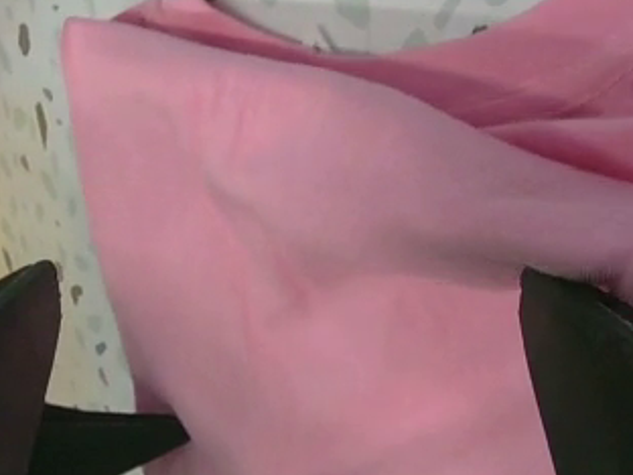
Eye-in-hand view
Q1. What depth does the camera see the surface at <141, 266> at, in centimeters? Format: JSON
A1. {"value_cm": 30.1}

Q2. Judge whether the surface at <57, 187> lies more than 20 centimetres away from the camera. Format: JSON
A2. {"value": true}

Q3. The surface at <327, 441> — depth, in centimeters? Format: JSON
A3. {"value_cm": 24.5}

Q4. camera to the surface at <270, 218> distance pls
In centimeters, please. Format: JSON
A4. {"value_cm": 22.0}

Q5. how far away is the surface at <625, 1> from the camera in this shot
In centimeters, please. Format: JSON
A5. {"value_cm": 15.7}

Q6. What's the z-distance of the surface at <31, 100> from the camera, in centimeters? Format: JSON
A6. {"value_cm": 42.0}

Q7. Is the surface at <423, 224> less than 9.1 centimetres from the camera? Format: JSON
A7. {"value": false}

